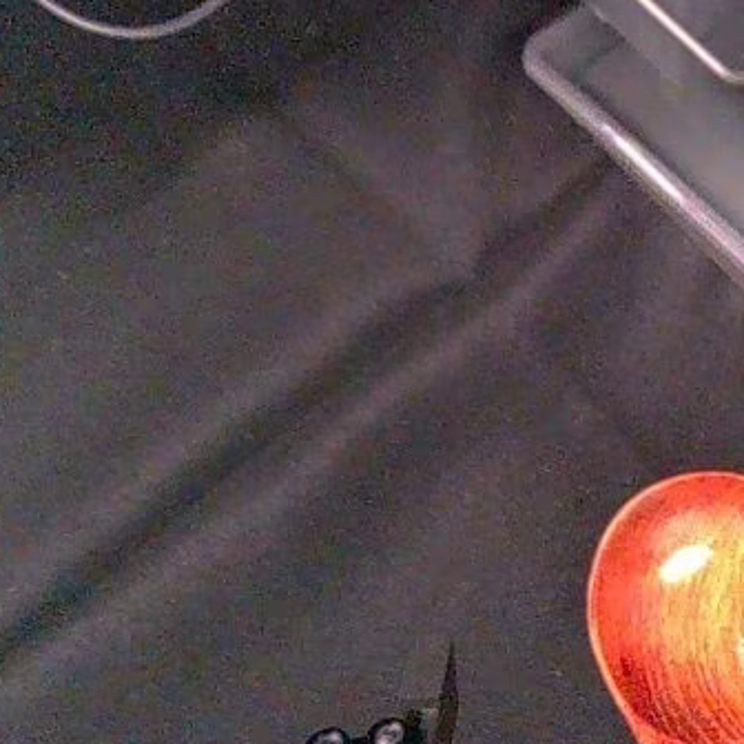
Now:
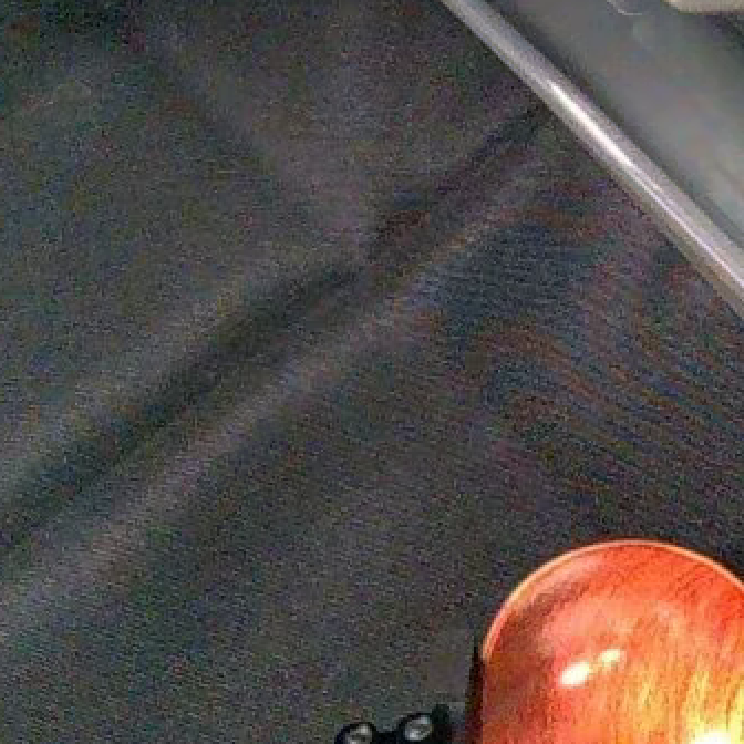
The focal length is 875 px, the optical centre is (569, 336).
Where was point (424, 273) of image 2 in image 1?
[519, 285]
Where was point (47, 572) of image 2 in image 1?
[230, 515]
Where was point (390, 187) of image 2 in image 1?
[490, 220]
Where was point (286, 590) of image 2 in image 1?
[420, 526]
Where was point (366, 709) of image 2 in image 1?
[486, 617]
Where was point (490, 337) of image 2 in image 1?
[574, 333]
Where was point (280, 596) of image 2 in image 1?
[415, 531]
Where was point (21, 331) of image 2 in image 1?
[202, 331]
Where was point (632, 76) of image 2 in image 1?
[679, 134]
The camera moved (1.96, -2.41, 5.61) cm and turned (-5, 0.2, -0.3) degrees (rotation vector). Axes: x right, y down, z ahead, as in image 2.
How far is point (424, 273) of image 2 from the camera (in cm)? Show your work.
Same point in image 1: (519, 285)
Lens distortion: small
Corrected for the turn = (519, 285) rotated by (5, -0.2, 0.3) degrees = (516, 208)
Parallax in x = 516 - 424 = 92 px
Pixels from centre = 516 - 569 = -53 px
Depth = (focal length * move right - pixels from centre * move ahead) / parallax = (875 * 1.96 - (-53) * 5.61) / 92 = (1715 - (-297.33)) / 92 = 2012.33 / 92 = 21.9 cm
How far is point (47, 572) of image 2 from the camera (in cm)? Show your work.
Same point in image 1: (230, 515)
Lens distortion: small
Corrected for the turn = (230, 515) rotated by (5, -0.2, 0.3) degrees = (230, 435)
Parallax in x = 230 - 47 = 183 px
Pixels from centre = 230 - 569 = -339 px
Depth = (focal length * move right - pixels from centre * move ahead) / parallax = (875 * 1.96 - (-339) * 5.61) / 183 = (1715 - (-1901.79)) / 183 = 3616.79 / 183 = 19.8 cm
